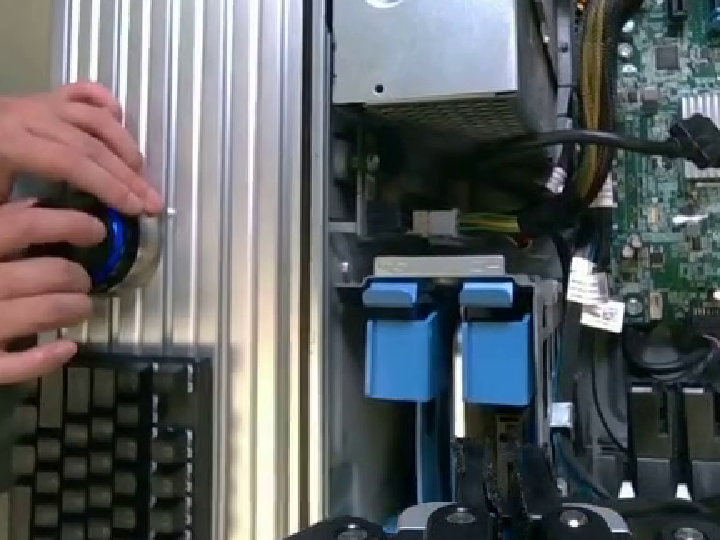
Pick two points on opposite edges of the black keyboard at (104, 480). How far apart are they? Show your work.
True size ≈ 12.0 cm
Edges: (17, 480), (209, 480)
Size in pixels = 209 − 17 = 192 px
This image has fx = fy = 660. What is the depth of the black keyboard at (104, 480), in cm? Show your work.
Depth = focal length × true size / size in pixels = 660 × 12.0 / 192 = 41.2 cm
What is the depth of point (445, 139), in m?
0.28
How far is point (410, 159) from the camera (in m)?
0.27
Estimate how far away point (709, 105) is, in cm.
32.5
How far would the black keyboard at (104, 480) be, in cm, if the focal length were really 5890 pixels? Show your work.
Depth = focal length × true size / size in pixels = 5890 × 12.0 / 192 = 368.1 cm
